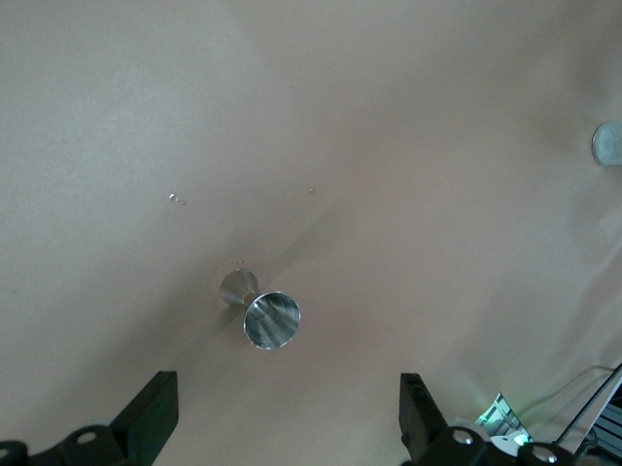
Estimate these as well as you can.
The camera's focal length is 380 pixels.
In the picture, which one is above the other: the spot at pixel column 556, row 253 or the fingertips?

the spot at pixel column 556, row 253

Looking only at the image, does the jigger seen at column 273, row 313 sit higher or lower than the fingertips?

higher

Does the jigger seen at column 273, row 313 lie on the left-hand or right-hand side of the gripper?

left

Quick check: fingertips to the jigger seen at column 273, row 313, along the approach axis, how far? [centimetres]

14.4 centimetres

